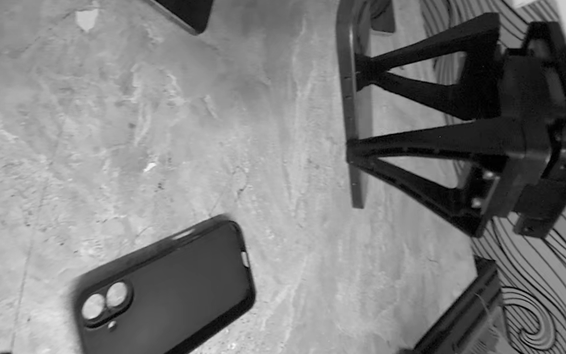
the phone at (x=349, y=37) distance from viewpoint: 21.8 centimetres.
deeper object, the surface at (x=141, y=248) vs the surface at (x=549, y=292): The surface at (x=549, y=292).
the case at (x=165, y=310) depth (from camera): 29.5 centimetres.
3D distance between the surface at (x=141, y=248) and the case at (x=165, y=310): 4.8 centimetres.
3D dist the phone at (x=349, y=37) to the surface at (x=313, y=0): 26.9 centimetres.
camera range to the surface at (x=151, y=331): 28.5 centimetres.
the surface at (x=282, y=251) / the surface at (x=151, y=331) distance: 14.9 centimetres.
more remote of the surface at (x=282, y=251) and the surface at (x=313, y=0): The surface at (x=313, y=0).
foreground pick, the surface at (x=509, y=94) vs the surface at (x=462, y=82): The surface at (x=509, y=94).
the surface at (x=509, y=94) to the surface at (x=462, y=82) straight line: 5.9 centimetres.
